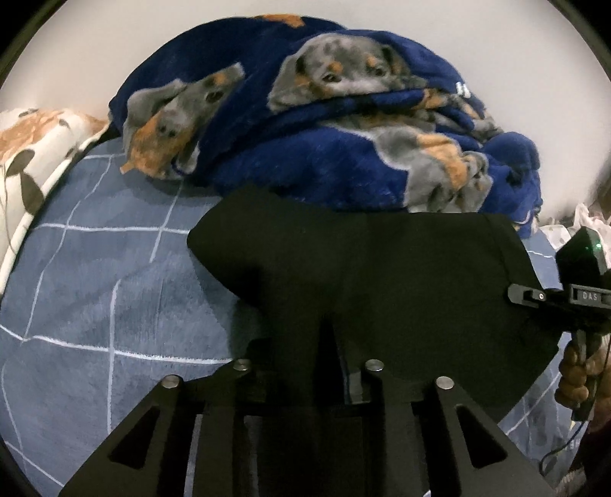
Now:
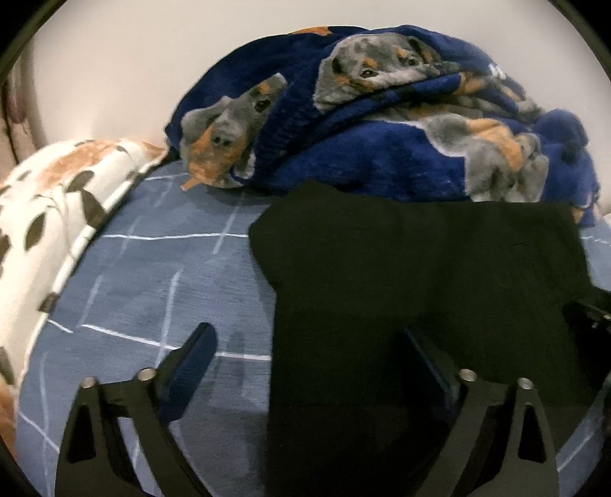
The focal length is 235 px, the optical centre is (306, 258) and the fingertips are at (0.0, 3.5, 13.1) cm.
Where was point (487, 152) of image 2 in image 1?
[432, 169]
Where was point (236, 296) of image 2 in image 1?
[176, 298]
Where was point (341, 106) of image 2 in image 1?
[294, 109]
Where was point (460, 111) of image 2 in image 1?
[414, 122]
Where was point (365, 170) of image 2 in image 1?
[307, 175]
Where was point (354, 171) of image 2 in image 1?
[295, 175]
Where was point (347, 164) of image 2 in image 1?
[290, 167]
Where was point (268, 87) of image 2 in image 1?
[224, 78]
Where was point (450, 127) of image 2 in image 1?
[400, 140]
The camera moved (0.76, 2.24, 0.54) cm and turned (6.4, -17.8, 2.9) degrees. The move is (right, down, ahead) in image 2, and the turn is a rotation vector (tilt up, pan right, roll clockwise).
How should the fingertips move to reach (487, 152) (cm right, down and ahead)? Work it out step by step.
Match in image 1: (432, 169)
Lens distortion: too large to triangulate
Depth: about 15.1 cm
Right of the camera: about 16.6 cm
Down from the camera: about -9.8 cm
Offset = (right, down, depth) - fingertips = (16.6, -9.8, 15.1) - (0.0, 3.5, 13.1) = (16.6, -13.3, 2.0) cm
Would the fingertips close on that exact spot? no
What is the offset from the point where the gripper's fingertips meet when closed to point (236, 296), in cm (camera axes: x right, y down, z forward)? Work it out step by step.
Match in image 1: (176, 298)
Lens distortion: too large to triangulate
Depth: about 14.8 cm
Right of the camera = (x - centre x) * depth / focal length = (236 - 306) * 14.8 / 235 = -4.4 cm
Down from the camera = (y - centre y) * depth / focal length = (296 - 258) * 14.8 / 235 = 2.4 cm
Offset = (right, down, depth) - fingertips = (-4.4, 2.4, 14.8) - (0.0, 3.5, 13.1) = (-4.4, -1.1, 1.7) cm
Would the fingertips close on that exact spot? no
